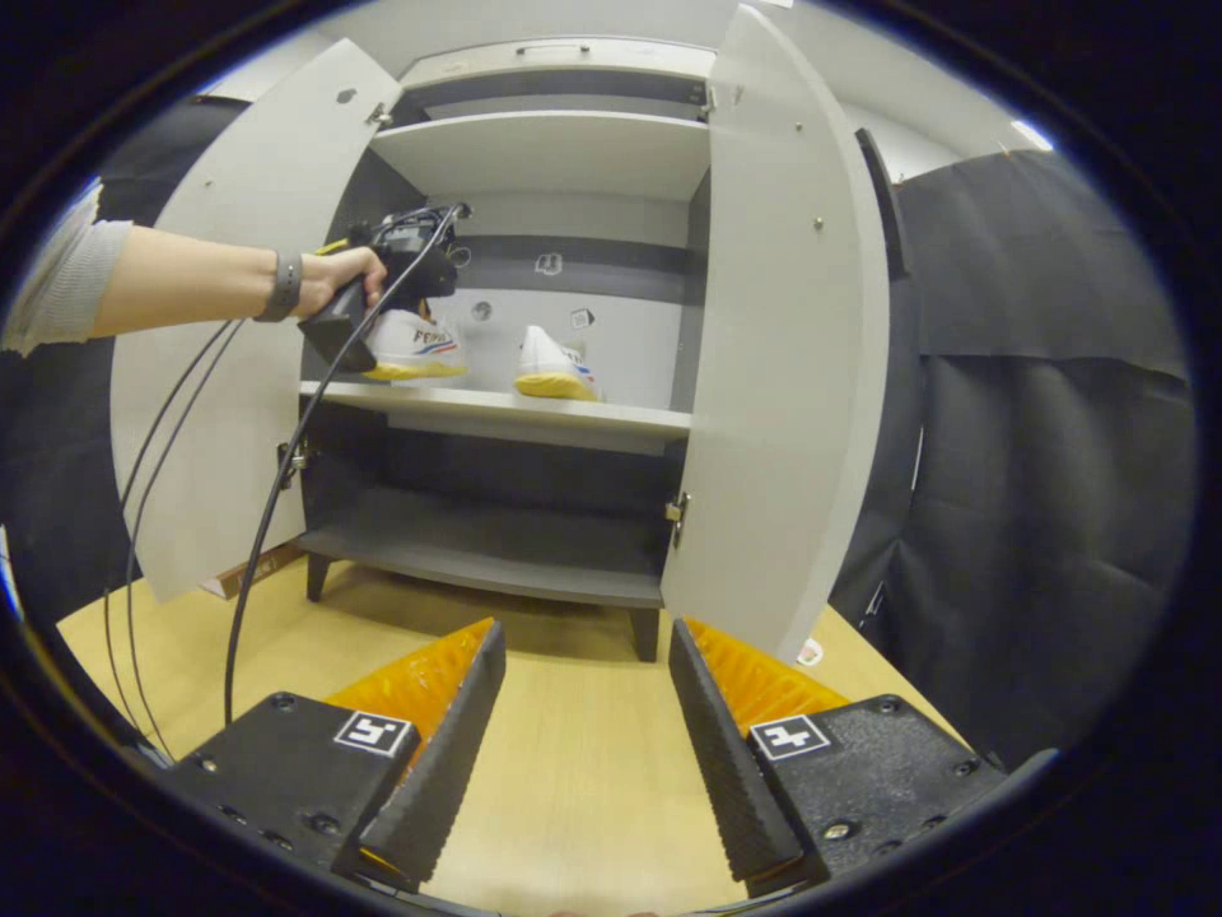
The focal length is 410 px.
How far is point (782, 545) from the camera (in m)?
0.182
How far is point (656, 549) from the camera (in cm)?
57.7
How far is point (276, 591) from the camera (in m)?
0.448
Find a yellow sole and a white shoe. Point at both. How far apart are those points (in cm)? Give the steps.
Yellow sole: pixel (546, 383), depth ≈ 37.4 cm
White shoe: pixel (415, 348), depth ≈ 36.5 cm
Gap in the image plane ≈ 14.1 cm
Depth gap = 37.4 − 36.5 = 0.9 cm
Distance = √(gap in the image plane² + depth gap²) = √(14.1² + 0.9²) = 14.1 cm
